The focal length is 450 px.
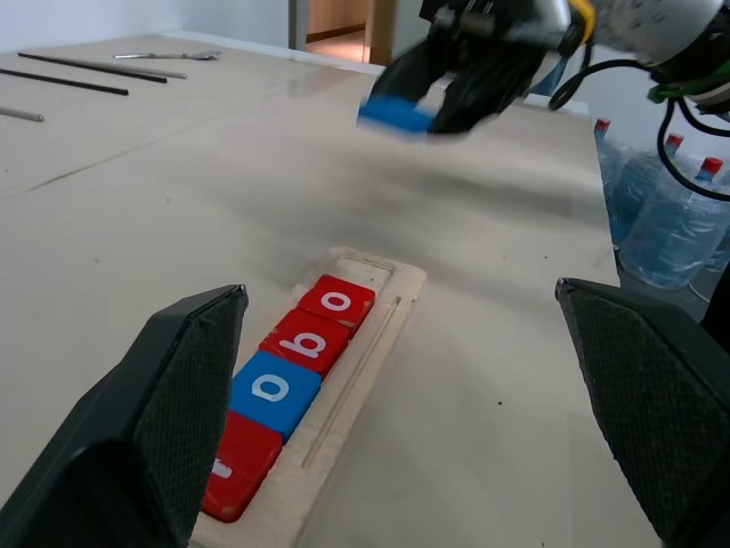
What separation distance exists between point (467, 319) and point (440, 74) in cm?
14.1

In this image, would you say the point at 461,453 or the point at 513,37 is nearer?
the point at 461,453

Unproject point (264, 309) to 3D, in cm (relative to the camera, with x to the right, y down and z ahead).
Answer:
(-5.5, 1.8, 23.4)

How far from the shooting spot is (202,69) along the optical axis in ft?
2.090

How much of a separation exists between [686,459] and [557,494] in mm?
115

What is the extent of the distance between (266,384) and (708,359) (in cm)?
14.6

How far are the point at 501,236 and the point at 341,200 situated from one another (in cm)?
12.0

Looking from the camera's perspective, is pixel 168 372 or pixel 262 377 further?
pixel 262 377

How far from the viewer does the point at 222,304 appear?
0.297ft

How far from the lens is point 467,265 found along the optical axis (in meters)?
0.285

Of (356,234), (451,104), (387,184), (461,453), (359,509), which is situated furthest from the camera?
(387,184)

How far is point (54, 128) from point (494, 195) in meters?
0.399

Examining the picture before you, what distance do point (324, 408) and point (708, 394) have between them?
0.139m

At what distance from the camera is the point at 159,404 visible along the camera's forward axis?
63 millimetres

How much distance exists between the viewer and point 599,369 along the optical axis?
84 millimetres

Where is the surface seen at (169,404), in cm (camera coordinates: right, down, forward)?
(-3.0, 1.9, 6.6)

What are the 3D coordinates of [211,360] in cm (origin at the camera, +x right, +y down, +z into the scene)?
(-2.9, 1.6, 8.2)

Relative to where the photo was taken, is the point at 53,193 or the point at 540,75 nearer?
the point at 540,75

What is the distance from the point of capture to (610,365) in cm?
8.1

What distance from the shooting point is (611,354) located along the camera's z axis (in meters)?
0.080

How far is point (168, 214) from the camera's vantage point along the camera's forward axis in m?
0.299

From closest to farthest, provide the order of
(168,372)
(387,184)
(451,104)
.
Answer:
(168,372) < (451,104) < (387,184)

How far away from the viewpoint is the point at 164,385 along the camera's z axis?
0.065m
